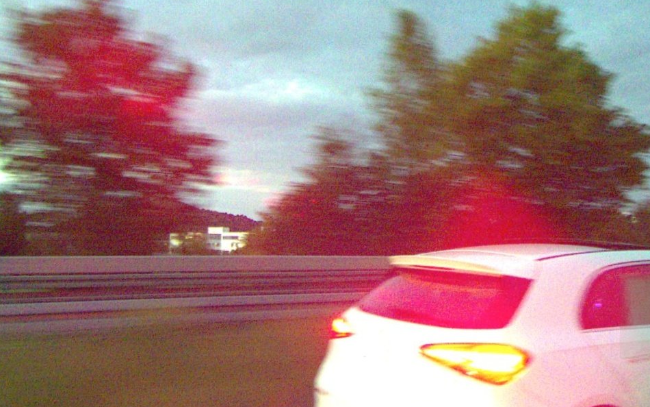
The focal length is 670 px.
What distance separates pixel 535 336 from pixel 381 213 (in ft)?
71.3

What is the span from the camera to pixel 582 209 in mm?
30658

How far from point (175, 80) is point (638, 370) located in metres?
20.5

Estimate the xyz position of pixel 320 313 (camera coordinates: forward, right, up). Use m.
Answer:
(2.79, -0.02, -0.44)

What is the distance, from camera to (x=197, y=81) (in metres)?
21.6

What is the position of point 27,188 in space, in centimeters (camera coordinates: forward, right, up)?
(1929, -846, 39)

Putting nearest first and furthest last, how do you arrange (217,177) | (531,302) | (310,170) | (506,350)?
(506,350) → (531,302) → (217,177) → (310,170)

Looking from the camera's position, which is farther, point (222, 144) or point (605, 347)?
point (222, 144)

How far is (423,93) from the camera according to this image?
81.6 ft

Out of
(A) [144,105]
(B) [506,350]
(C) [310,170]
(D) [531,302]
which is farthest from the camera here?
(C) [310,170]

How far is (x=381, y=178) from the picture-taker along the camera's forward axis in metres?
23.9

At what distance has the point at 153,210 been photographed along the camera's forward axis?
69.0 ft

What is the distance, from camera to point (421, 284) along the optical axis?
3.05 m

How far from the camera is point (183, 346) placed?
7.13m

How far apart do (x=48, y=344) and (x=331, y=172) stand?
60.3 ft

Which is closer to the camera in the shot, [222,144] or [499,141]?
[222,144]

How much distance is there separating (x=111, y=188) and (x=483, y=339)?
60.7ft

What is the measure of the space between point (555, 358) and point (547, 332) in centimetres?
17

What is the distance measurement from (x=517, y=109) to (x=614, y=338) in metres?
24.5

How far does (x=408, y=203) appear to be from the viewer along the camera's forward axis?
25.4 m

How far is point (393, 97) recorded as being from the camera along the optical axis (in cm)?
2458

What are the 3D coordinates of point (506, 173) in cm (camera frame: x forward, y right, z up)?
(2753, 743, 118)
